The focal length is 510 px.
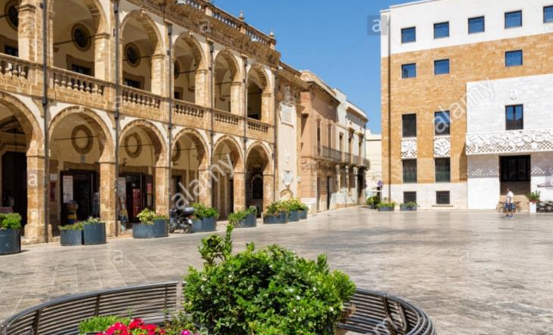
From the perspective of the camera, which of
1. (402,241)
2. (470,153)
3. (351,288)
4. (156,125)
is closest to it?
(351,288)

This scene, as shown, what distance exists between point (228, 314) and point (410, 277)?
631 cm

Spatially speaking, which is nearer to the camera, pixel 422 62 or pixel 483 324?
pixel 483 324

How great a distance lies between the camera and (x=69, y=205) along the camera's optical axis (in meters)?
21.4

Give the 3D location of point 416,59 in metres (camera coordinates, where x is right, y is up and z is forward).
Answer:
(11.11, 8.58, 40.16)

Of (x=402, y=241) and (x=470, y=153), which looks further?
(x=470, y=153)

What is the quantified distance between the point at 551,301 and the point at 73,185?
19811 mm

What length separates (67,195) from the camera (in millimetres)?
21640

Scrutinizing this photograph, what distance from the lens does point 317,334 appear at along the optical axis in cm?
311

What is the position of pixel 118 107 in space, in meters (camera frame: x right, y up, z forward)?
(-5.86, 2.22, 18.84)

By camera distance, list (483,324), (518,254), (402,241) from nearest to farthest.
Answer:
(483,324) → (518,254) → (402,241)

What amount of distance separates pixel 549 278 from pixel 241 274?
7377 millimetres

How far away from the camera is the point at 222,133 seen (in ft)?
82.7

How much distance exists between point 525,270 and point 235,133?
18187 millimetres

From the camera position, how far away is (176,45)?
24867mm

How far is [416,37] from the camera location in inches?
1580

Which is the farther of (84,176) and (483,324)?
(84,176)

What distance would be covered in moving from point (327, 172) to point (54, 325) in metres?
37.1

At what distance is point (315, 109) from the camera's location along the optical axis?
37378 mm

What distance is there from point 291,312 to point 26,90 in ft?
49.1

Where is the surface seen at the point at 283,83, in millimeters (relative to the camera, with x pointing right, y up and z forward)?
(434, 5397, 32580)

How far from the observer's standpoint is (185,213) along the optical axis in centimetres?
2068

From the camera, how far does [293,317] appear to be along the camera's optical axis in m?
3.04
